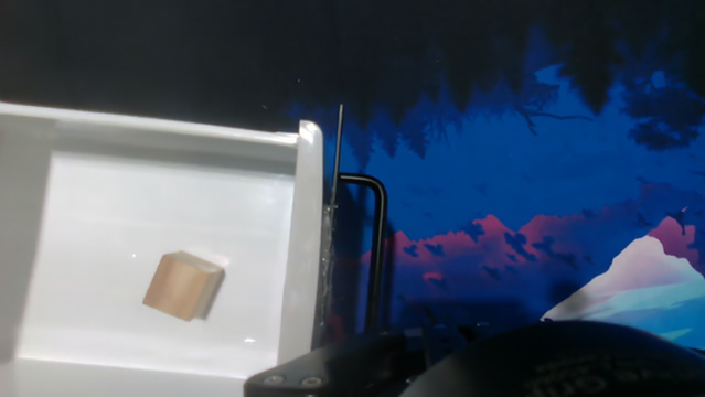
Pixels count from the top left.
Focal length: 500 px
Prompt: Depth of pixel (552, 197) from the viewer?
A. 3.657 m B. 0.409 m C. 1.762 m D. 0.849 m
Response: B

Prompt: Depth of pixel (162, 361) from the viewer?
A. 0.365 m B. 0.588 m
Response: A

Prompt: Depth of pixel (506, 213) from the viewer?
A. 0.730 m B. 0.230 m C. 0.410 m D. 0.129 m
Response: C

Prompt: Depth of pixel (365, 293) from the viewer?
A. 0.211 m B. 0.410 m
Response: B

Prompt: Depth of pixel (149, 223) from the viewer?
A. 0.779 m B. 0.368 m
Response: B

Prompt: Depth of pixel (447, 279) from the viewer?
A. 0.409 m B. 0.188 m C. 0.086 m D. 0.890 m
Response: A

